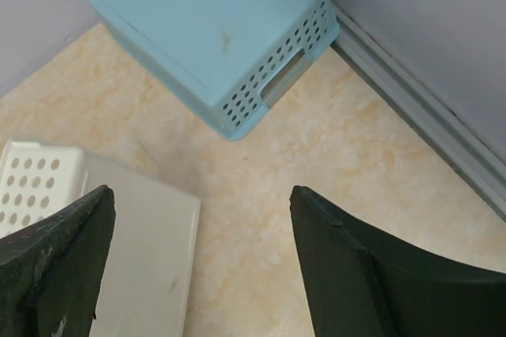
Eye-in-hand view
Estimate how far the blue container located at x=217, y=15 sits to the left or right of the gripper tips. In m, please. Roughly is fine. -> 0.01 to the right
How far in front of the tool tip does the blue container sit along the gripper's axis, ignoring sideways offset? In m, please. Roughly is fine. -> 0.32
